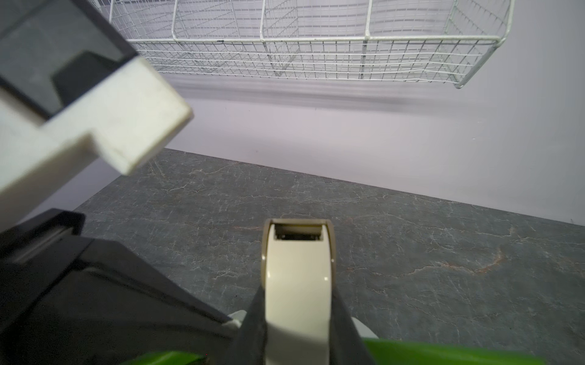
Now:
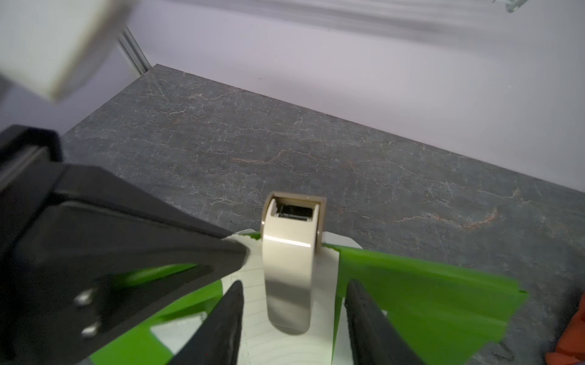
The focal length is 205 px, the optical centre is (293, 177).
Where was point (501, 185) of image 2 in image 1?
[496, 225]
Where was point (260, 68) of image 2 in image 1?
[256, 143]
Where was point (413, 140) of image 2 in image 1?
[404, 192]
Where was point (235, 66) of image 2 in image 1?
[233, 143]
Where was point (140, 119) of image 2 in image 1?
[141, 198]
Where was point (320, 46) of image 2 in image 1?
[309, 121]
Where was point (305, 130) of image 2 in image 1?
[302, 192]
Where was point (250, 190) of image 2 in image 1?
[255, 258]
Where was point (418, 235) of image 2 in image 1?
[434, 287]
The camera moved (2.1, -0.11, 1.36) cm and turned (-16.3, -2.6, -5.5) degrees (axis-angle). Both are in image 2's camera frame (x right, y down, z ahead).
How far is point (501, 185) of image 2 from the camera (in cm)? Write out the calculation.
Same point in image 1: (496, 225)
Lens distortion: small
With the camera's turn undone = (496, 225) rotated by (16.3, 2.6, 5.5) degrees = (504, 186)
Parallax in x = 504 - 501 = 3 px, too small to triangulate
Depth by eye ≈ 37.9 cm
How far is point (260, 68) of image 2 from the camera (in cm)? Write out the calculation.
Same point in image 1: (256, 143)
Lens distortion: small, but non-square pixels can throw off triangulation
Depth by eye ≈ 47.6 cm
